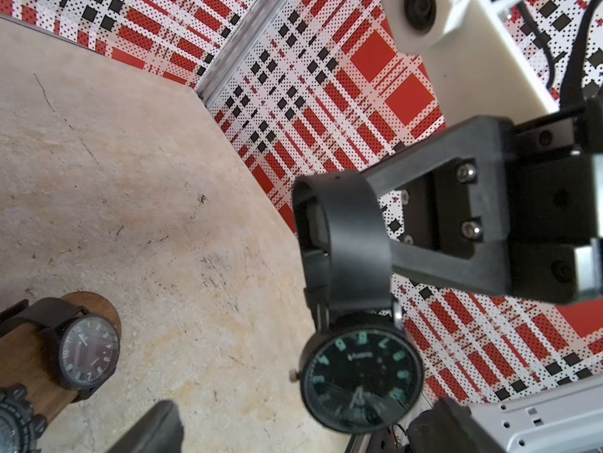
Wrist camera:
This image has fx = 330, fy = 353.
### The black watch at (84, 334) sideways from the fingers: how far?
Left by 5.1 inches

### The brown wooden stand at (19, 359) sideways from the fingers: how far?
Left by 5.9 inches

